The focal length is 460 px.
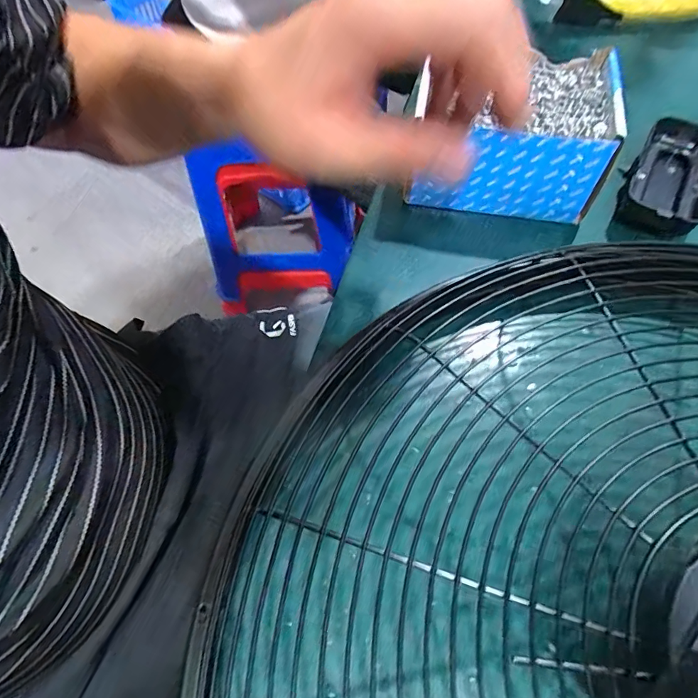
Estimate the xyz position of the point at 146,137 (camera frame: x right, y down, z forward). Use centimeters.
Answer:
(-13.7, -14.4, 31.0)

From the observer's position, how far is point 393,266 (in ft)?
1.069

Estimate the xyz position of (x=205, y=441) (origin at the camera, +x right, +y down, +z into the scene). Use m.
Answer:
(-0.124, 0.079, 0.392)

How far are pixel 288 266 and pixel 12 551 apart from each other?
870 millimetres

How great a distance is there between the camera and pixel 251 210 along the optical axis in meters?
1.275

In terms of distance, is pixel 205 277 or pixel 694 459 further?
pixel 205 277

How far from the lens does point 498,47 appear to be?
162 mm

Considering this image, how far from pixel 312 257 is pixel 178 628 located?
0.821m

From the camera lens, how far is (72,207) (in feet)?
4.108

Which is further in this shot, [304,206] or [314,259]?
[304,206]

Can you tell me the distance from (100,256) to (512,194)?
4.121ft

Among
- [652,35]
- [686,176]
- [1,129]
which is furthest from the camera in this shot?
[652,35]

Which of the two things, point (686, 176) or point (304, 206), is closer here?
point (686, 176)

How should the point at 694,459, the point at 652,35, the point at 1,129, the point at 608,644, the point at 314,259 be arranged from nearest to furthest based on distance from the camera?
the point at 608,644 → the point at 694,459 → the point at 1,129 → the point at 652,35 → the point at 314,259

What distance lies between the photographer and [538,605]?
159mm

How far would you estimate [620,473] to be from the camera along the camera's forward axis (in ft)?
0.604

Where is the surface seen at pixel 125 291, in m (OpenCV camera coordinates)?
(-0.628, -0.161, 1.281)

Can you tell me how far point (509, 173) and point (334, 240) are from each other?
27.98 inches

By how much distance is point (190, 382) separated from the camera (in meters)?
0.421

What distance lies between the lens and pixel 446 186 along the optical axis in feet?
1.064

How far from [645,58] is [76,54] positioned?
0.476 m

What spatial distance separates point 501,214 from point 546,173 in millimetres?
48

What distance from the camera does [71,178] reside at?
125.1cm
